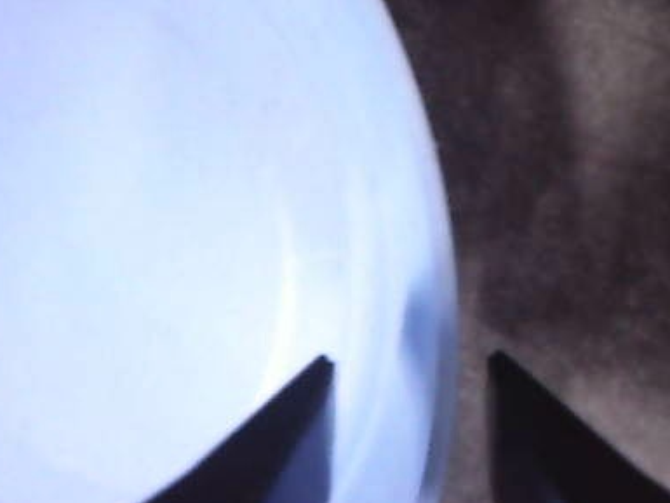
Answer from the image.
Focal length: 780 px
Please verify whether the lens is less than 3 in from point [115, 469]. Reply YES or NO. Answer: NO
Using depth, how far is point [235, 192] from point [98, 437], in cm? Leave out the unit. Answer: 6.1
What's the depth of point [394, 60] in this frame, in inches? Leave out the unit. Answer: 4.5
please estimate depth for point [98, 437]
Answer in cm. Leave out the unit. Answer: 16.5
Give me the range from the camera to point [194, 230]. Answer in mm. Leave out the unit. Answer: 145
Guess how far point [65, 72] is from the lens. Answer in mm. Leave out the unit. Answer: 152
